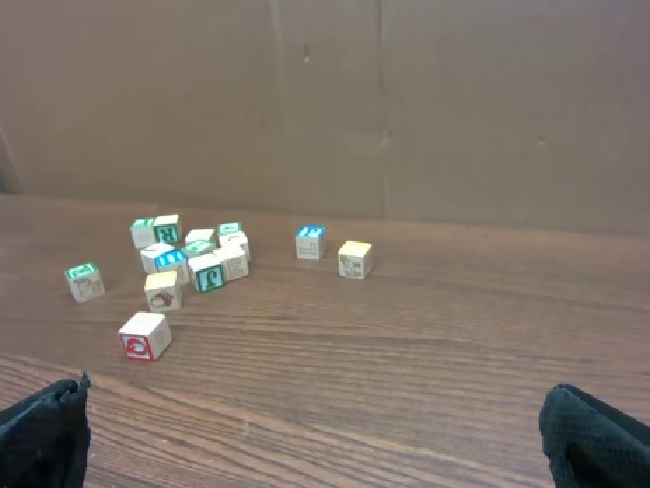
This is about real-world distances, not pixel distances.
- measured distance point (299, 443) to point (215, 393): 87 mm
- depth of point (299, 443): 313 mm
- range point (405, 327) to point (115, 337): 277 mm
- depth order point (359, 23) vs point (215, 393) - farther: Point (359, 23)
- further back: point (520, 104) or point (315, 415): Point (520, 104)
